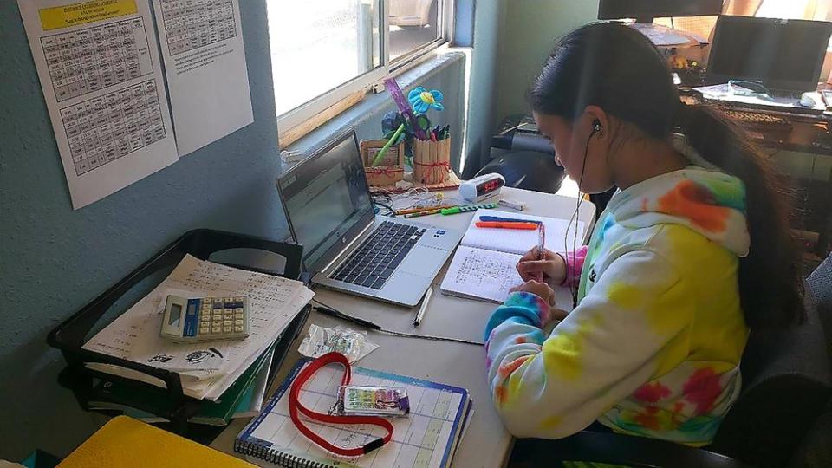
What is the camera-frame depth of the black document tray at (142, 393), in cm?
82.8
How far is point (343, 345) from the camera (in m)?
1.039
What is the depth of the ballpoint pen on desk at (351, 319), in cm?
111.2
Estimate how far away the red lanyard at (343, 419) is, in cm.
85.2
